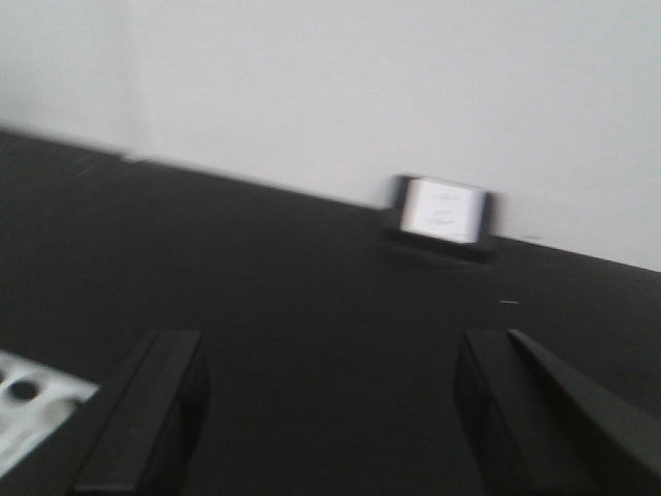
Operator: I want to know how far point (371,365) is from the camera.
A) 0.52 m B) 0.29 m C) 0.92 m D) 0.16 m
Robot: A) 0.52 m
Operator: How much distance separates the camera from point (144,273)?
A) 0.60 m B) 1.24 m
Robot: A) 0.60 m
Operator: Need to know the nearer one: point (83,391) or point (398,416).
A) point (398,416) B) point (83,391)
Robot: B) point (83,391)
